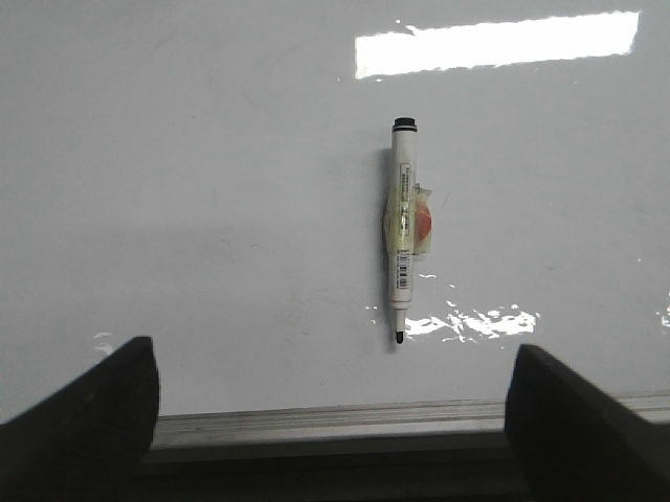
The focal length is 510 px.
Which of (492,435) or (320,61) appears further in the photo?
(320,61)

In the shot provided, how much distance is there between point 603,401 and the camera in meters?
0.090

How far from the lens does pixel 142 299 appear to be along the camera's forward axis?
1.094ft

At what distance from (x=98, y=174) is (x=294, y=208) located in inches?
5.16

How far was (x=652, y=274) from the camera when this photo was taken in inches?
13.34

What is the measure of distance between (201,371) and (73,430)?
0.855 feet

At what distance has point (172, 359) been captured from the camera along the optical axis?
0.329 m

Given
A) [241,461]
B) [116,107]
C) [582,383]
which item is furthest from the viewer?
[116,107]

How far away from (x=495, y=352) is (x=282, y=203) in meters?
0.169

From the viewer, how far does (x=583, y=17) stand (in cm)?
35.7

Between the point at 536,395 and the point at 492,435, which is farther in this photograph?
the point at 492,435

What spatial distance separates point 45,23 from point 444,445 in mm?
385

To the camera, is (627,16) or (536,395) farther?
(627,16)

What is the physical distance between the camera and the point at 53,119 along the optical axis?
0.347 metres

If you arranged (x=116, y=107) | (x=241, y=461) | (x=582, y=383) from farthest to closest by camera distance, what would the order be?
(x=116, y=107)
(x=241, y=461)
(x=582, y=383)

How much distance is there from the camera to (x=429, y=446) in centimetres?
32.8

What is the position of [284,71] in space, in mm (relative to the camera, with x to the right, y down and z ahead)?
(-35, -108, 352)

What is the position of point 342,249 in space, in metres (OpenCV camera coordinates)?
(0.005, 0.013, 0.338)

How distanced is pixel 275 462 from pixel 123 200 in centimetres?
19.5

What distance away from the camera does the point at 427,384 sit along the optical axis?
1.083 ft

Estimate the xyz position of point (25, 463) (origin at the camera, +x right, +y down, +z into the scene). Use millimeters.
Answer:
(-40, 31, 68)

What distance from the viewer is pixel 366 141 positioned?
34.7 centimetres

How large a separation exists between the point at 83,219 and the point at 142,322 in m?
0.079
